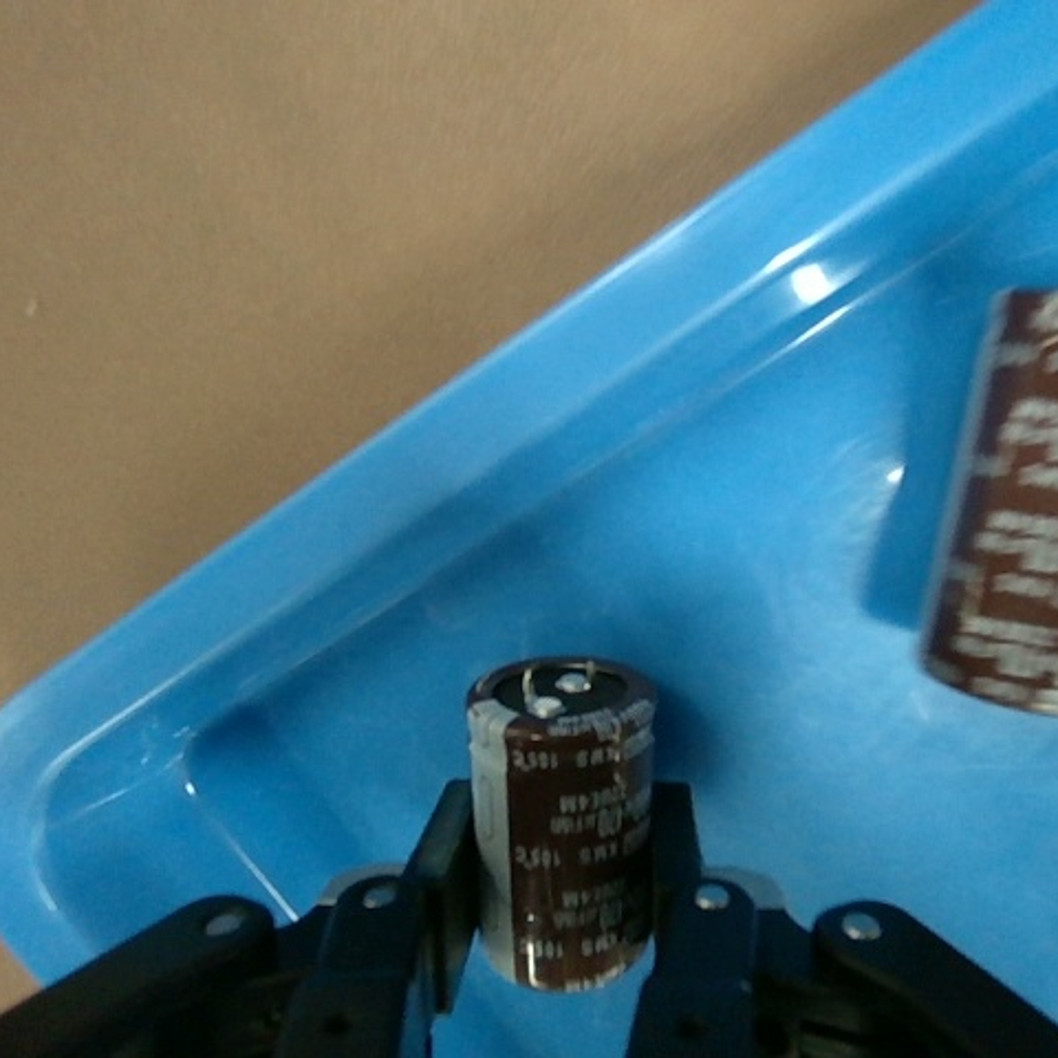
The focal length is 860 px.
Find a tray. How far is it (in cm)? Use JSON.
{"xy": [790, 552], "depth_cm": 15.2}
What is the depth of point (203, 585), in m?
0.126
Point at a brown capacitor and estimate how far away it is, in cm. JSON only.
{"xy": [563, 827], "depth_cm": 12.6}
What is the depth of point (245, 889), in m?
0.167
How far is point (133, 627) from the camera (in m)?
0.129
